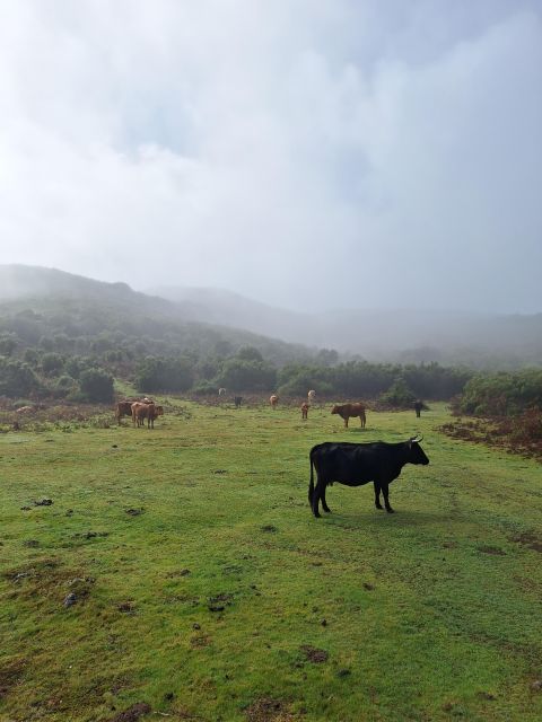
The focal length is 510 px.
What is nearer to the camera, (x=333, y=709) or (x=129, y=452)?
(x=333, y=709)

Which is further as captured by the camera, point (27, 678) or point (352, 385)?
point (352, 385)

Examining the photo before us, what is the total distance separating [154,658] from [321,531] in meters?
5.02

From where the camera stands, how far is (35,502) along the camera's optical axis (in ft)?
40.2

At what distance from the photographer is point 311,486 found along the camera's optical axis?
12234 mm

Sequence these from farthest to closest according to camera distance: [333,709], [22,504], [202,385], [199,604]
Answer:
[202,385] → [22,504] → [199,604] → [333,709]

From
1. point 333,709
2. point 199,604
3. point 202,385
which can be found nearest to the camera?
point 333,709

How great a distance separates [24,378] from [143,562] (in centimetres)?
4013

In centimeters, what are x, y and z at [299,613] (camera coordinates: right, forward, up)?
(42, 740, -368)

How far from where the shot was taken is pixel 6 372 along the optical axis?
144 feet

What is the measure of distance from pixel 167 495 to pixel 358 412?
661 inches

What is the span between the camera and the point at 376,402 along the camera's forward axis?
150ft

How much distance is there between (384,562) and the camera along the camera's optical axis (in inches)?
364

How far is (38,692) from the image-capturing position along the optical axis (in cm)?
586

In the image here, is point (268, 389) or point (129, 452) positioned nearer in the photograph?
point (129, 452)

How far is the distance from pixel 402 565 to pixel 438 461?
9816 mm

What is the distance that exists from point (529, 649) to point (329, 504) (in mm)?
6424

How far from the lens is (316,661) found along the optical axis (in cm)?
632

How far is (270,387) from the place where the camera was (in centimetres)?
5800

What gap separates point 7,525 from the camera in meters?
10.7

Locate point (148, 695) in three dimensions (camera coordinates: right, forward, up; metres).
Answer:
(-1.40, 5.78, -3.81)

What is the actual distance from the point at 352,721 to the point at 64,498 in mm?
9576

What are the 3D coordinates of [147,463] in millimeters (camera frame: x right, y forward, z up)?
(-4194, 17219, -3467)
